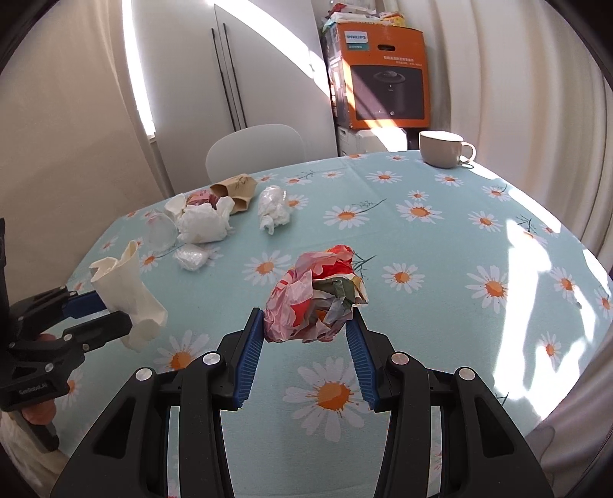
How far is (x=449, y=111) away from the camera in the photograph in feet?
2.62

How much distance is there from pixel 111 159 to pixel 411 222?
828 mm

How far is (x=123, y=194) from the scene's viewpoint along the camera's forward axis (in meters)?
0.59

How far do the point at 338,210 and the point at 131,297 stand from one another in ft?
0.91

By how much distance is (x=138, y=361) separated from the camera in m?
0.18

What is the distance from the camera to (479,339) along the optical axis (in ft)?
0.47

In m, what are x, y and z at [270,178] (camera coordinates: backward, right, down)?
(-0.481, -0.064, -0.165)

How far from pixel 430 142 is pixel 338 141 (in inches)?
36.76

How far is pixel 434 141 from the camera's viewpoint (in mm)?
385

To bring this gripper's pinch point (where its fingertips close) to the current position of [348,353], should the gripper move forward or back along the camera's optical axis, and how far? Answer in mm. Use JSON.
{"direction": "forward", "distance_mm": 35}

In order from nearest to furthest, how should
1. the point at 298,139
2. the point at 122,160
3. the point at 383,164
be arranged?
1. the point at 383,164
2. the point at 122,160
3. the point at 298,139

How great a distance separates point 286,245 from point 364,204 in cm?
13.6

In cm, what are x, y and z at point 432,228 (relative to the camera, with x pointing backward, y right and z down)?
(-26.3, 16.6, -3.5)

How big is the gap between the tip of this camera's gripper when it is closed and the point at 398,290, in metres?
0.11

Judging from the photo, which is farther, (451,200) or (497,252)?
(451,200)

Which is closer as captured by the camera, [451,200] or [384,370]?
[384,370]

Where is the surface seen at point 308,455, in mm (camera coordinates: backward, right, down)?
(-109, 5, 125)

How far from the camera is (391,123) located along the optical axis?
2.997 ft

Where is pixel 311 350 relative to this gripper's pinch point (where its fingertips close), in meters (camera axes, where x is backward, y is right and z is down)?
(-0.043, 0.007, 0.036)

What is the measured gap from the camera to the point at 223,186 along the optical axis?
356 millimetres

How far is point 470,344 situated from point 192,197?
0.41 m

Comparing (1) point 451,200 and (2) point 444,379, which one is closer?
(2) point 444,379

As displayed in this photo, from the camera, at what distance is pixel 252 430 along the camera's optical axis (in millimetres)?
127

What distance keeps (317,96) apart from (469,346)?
1.28 metres

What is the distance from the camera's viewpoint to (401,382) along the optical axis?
0.215ft

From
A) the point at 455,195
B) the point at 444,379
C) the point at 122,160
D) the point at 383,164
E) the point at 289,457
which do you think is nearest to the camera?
the point at 444,379

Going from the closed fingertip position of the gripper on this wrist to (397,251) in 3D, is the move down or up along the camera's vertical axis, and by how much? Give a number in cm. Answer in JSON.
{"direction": "up", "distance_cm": 4.2}
